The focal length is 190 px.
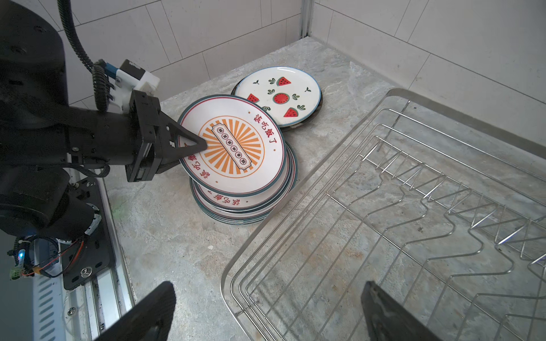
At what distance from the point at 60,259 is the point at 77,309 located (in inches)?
3.38

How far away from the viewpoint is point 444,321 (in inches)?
10.02

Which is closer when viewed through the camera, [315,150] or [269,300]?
[269,300]

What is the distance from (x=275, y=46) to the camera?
2.232ft

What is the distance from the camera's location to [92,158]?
0.206 metres

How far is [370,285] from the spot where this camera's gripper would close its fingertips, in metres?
0.052

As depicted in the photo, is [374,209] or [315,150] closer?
[374,209]

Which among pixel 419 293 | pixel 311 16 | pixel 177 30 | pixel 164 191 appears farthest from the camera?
pixel 311 16

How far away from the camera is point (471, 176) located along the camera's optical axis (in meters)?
0.358

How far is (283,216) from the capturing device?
0.341 m

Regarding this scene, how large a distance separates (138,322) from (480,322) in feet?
1.312

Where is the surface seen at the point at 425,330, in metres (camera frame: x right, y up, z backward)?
(0.054, -0.045, -0.063)

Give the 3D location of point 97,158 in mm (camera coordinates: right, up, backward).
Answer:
(-181, 26, -209)

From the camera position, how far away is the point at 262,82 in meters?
0.506

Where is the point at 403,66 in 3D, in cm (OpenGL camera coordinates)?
(36.8, 28.5, -49.9)

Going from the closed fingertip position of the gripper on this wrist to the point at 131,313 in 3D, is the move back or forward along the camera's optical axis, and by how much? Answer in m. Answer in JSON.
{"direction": "back", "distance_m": 0.022}

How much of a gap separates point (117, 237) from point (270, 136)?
0.319 m

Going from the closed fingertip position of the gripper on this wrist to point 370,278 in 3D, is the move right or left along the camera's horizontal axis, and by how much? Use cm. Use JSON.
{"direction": "right", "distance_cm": 16.2}

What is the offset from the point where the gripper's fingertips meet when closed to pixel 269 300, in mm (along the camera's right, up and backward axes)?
(11, -108, -184)

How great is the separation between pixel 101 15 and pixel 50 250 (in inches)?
17.70

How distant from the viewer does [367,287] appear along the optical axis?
0.289 ft

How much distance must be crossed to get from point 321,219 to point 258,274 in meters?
0.135

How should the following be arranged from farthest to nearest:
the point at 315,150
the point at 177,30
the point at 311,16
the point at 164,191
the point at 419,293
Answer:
the point at 311,16 → the point at 177,30 → the point at 315,150 → the point at 164,191 → the point at 419,293

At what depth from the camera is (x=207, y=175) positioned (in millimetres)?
295

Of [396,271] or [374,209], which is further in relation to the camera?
[374,209]

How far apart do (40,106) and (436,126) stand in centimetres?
63.3

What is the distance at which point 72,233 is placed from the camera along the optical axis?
12.18 inches
